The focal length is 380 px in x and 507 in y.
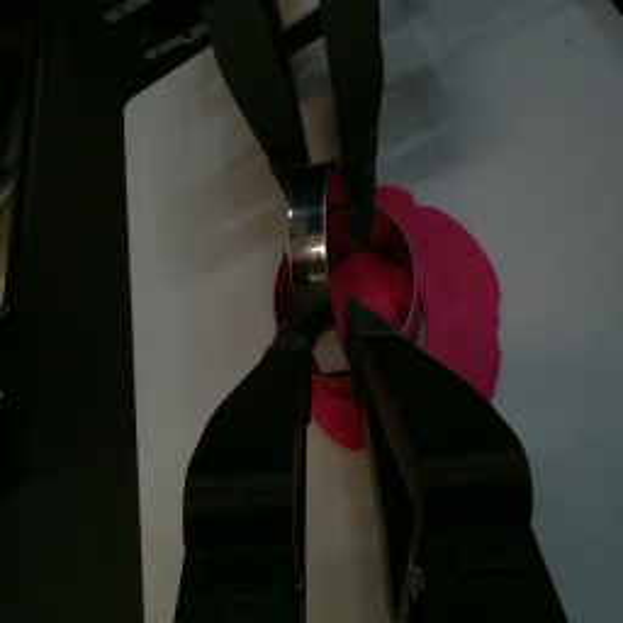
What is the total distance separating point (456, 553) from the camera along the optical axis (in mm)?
68

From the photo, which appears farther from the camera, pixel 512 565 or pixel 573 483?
pixel 573 483

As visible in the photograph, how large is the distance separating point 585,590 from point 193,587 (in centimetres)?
15.7

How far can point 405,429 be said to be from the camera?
0.271 ft

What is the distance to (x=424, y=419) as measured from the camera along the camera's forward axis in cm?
8.4

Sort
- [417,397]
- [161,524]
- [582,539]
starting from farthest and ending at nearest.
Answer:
1. [161,524]
2. [582,539]
3. [417,397]

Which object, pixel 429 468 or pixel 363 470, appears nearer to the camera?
pixel 429 468

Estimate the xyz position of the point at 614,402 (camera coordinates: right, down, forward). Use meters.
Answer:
(0.127, 0.029, 0.158)

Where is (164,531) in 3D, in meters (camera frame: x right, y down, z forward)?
(-0.081, 0.091, 0.208)

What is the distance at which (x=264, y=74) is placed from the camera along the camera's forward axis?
0.162 metres

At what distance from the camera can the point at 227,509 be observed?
0.231ft

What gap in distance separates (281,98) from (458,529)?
14.3 centimetres

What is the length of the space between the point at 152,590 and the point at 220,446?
0.551 ft

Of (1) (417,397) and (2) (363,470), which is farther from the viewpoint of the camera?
(2) (363,470)

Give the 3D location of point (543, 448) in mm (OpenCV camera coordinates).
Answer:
(99, 44, 161)

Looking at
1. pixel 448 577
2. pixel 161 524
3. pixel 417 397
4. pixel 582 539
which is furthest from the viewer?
pixel 161 524

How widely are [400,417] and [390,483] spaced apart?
3.1 centimetres

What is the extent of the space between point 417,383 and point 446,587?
1.58 inches

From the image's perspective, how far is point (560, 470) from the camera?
0.158 metres

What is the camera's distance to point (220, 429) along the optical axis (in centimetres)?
8.4

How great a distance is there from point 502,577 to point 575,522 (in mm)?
117

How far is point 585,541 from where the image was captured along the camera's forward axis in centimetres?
14.9

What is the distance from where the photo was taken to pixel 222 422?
0.286ft
